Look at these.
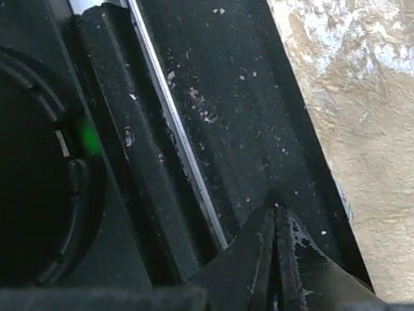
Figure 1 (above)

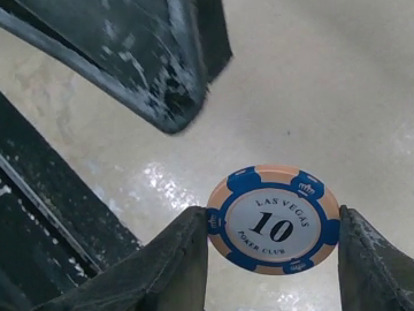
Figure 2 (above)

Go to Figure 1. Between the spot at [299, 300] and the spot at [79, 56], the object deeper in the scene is the spot at [79, 56].
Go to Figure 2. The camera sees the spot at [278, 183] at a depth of 0.136 m.
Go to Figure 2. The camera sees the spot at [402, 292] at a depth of 0.079 m.
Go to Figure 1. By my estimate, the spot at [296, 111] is 0.132 m from the camera.
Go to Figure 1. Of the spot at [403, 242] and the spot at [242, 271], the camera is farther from the spot at [403, 242].
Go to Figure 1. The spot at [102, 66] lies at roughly 0.138 m from the camera.
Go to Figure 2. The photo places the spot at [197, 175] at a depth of 0.319 m.
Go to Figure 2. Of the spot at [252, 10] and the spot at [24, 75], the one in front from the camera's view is the spot at [252, 10].
